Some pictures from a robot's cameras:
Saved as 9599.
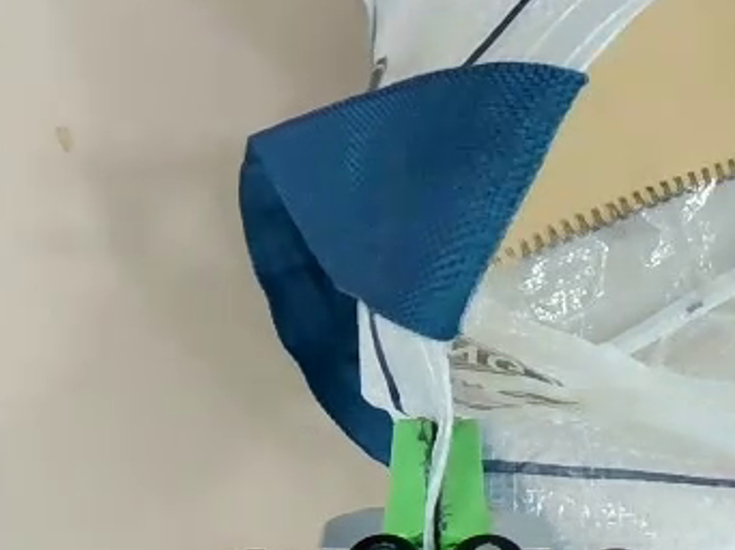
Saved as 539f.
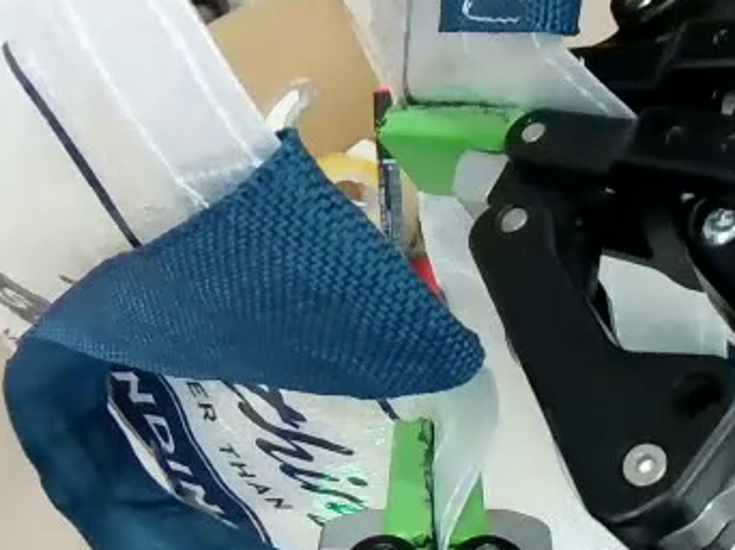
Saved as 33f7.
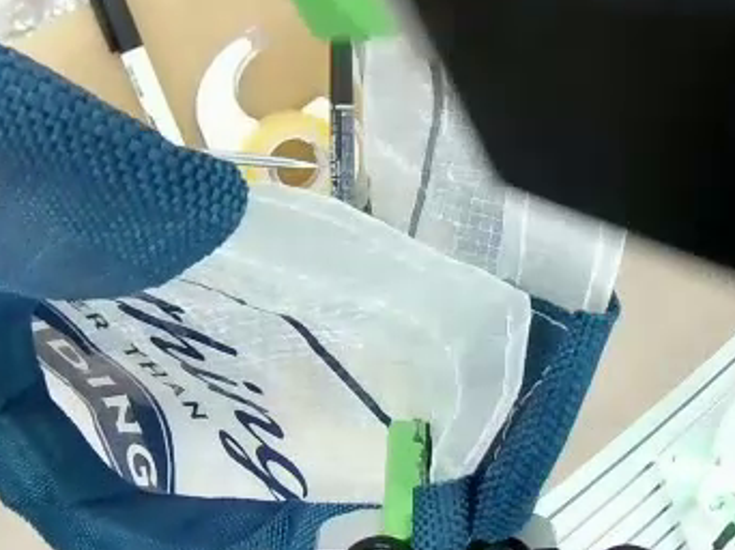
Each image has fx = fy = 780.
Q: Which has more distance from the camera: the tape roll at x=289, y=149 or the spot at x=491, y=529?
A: the tape roll at x=289, y=149
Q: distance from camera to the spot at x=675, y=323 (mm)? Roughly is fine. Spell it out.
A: four hundred seventy-seven millimetres
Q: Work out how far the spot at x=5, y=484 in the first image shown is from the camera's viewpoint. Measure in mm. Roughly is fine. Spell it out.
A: three hundred seventy-three millimetres
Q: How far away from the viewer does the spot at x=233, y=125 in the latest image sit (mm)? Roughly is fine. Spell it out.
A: three hundred forty-two millimetres
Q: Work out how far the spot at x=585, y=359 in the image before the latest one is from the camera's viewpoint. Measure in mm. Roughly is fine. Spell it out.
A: ninety-eight millimetres
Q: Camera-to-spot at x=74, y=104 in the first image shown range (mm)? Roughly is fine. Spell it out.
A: three hundred fifty-two millimetres
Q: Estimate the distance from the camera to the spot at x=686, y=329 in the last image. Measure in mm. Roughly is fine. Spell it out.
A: four hundred eighty-two millimetres
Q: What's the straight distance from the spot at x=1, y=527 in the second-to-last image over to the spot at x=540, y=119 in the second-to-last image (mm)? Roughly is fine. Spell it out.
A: three hundred forty-four millimetres
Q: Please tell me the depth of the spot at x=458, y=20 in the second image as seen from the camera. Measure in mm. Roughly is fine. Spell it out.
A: one hundred thirty-seven millimetres
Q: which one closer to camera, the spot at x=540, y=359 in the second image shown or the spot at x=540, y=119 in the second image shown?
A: the spot at x=540, y=359 in the second image shown
